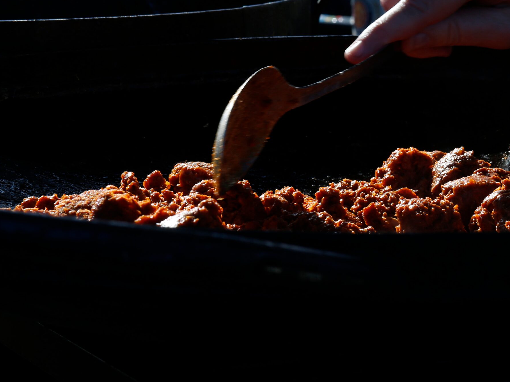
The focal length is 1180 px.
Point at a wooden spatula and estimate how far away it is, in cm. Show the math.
Pixel: (268, 112)
Edge pixels: (211, 154), (391, 45)
Size in the image = √((391 - 211)² + (154 - 45)²) = 210 px
True size ≈ 13.1 cm
Distance from the camera = focal length · true size / size in the image = 1180 · 13.1 / 210 = 73.6 cm
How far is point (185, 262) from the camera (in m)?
0.546
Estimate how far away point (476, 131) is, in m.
0.884
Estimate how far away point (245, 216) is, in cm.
70.9
